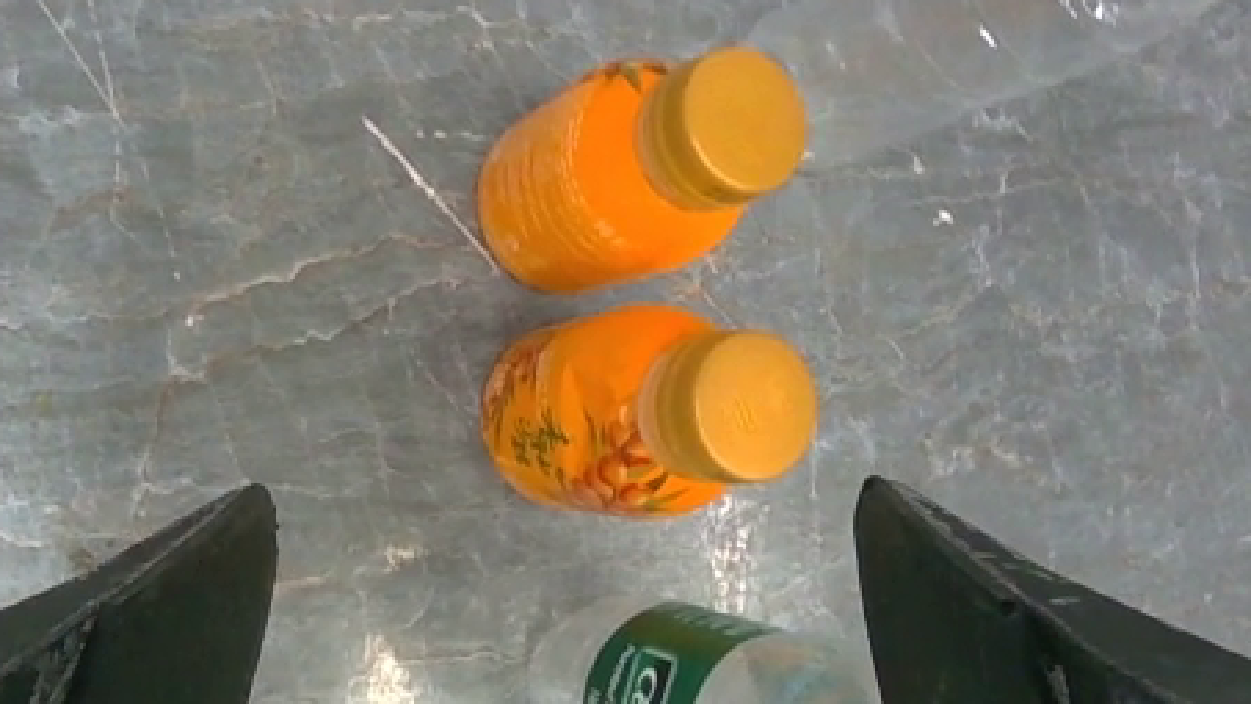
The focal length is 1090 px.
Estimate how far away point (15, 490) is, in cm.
30.4
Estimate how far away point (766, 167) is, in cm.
28.0
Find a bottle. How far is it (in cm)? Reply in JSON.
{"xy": [631, 412], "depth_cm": 29.2}
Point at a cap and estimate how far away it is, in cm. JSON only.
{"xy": [722, 122], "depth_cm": 27.5}
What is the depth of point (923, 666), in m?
0.122
